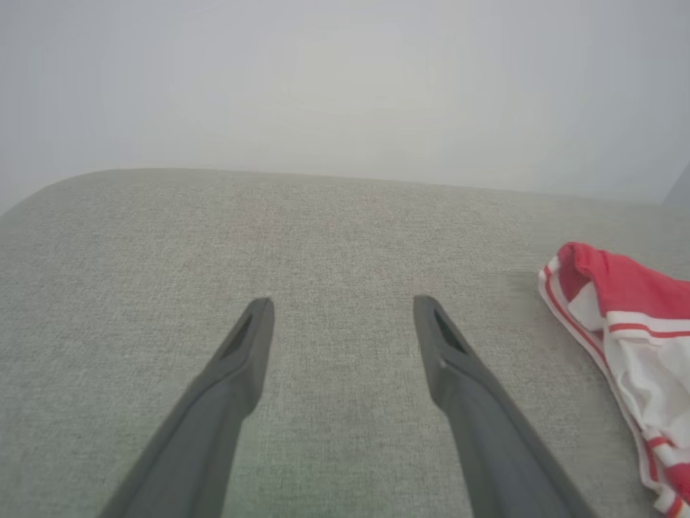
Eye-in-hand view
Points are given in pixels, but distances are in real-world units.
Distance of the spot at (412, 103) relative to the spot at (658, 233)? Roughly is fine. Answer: approx. 0.36 metres
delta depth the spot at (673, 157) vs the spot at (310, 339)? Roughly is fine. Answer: approx. 0.39 metres
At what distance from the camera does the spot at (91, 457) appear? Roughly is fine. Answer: approx. 0.16 metres
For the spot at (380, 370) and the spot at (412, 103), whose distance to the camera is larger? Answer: the spot at (412, 103)
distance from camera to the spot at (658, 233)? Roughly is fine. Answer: approx. 0.32 metres
